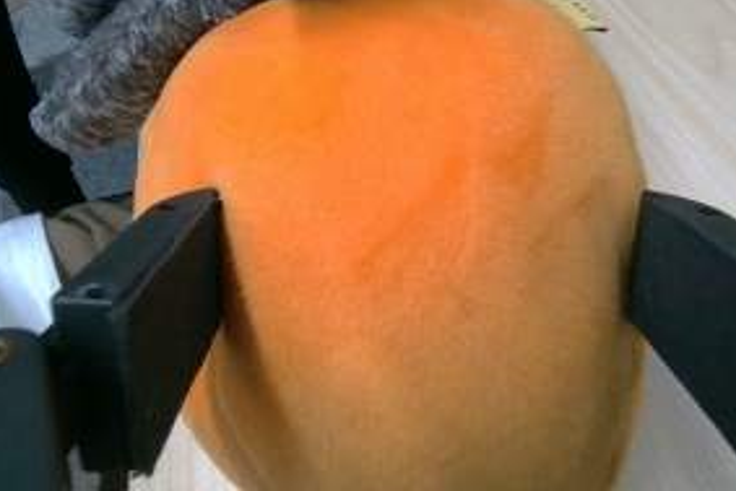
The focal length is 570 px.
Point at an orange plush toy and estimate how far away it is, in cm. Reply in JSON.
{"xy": [394, 113], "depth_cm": 8.9}
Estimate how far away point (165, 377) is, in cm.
7.1
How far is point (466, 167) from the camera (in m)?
0.085
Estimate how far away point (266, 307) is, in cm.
8.4
